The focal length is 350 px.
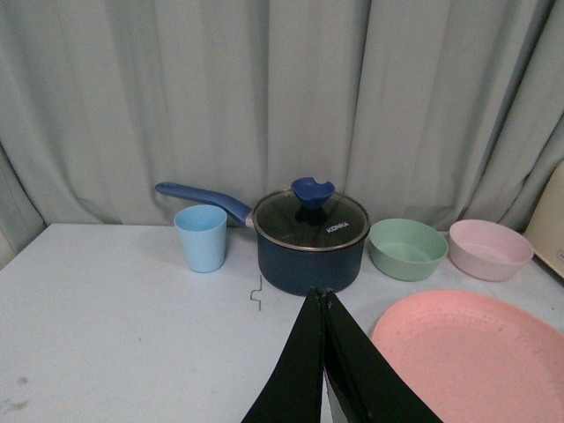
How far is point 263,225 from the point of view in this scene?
48.8cm

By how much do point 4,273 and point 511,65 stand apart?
30.77 inches

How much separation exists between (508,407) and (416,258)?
0.250m

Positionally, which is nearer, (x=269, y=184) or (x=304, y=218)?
(x=304, y=218)

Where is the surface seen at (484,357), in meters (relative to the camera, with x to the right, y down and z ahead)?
(0.234, 0.163, 0.403)

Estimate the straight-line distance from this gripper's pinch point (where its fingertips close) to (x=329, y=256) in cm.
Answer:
35.7

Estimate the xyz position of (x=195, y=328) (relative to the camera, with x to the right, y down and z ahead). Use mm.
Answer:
(-111, 142, 447)

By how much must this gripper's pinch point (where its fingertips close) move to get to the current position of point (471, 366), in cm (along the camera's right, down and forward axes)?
(20.5, 14.7, 29.1)

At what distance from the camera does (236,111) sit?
1.635ft

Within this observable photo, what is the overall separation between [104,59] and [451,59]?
1.501 feet

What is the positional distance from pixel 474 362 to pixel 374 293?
0.150m

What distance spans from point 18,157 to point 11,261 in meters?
0.168

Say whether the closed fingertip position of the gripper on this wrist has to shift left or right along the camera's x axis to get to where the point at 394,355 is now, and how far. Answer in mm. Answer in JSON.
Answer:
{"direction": "right", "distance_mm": 120}

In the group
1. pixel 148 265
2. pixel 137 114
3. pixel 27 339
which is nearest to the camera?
pixel 27 339

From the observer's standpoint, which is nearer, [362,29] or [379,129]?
[362,29]

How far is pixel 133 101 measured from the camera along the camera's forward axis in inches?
19.30

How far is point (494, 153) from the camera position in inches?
21.59

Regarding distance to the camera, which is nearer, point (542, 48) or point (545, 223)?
point (542, 48)

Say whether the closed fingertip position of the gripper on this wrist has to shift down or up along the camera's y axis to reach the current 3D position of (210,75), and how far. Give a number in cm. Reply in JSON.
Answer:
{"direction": "up", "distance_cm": 21.0}

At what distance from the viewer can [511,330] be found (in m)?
0.425

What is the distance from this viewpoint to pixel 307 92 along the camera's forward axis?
1.573 ft

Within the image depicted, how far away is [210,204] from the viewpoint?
549mm

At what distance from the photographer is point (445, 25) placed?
1.413 feet

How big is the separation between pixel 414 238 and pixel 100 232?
545 millimetres

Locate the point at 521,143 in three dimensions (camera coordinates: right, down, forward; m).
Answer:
(0.361, -0.111, 0.526)

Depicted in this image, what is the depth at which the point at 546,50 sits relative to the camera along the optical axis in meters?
0.457

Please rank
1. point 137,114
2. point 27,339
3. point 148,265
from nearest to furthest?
1. point 27,339
2. point 137,114
3. point 148,265
